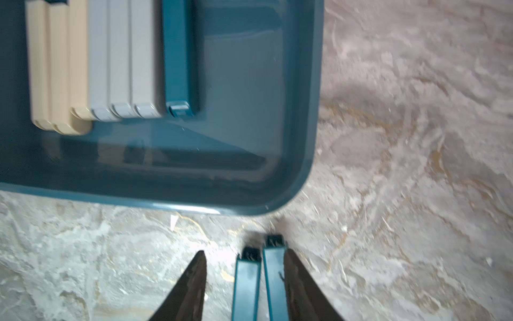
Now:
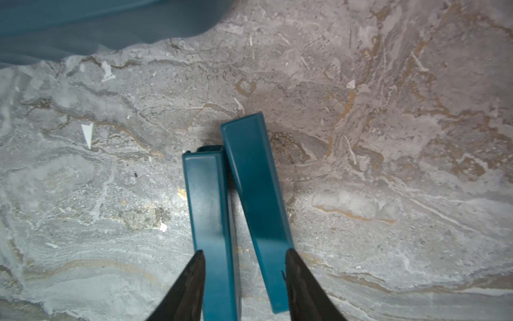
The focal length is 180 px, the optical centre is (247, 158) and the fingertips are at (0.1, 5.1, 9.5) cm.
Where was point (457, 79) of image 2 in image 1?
[413, 240]
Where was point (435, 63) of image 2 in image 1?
[398, 228]
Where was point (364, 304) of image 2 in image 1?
out of view
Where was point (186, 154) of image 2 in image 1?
[240, 259]
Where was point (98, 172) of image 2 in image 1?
[172, 247]
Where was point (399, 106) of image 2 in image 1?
[375, 249]
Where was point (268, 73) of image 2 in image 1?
[293, 211]
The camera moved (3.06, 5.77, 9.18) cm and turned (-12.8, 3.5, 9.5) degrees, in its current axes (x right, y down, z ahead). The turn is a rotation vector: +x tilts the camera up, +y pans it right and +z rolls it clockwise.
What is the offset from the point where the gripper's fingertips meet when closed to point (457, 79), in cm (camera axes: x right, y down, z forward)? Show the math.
In image 1: (413, 240)
Lens distortion: small, but non-square pixels can throw off triangulation
Depth ≈ 12.2 cm
Right of the camera ≈ 14.4 cm
Down from the camera ≈ -5.0 cm
Offset = (right, down, depth) − fingertips = (14.4, -5.0, 12.2) − (0.1, 5.1, 9.5) = (14.3, -10.1, 2.7) cm
Would closing now pinch that exact spot? no
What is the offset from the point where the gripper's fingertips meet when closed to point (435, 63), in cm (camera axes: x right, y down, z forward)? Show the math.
In image 1: (398, 228)
Lens distortion: small, but non-square pixels can throw off triangulation
Depth ≈ 12.1 cm
Right of the camera ≈ 12.8 cm
Down from the camera ≈ -5.9 cm
Offset = (right, down, depth) − fingertips = (12.8, -5.9, 12.1) − (0.1, 5.1, 9.5) = (12.7, -11.0, 2.6) cm
Would closing now pinch that exact spot? no
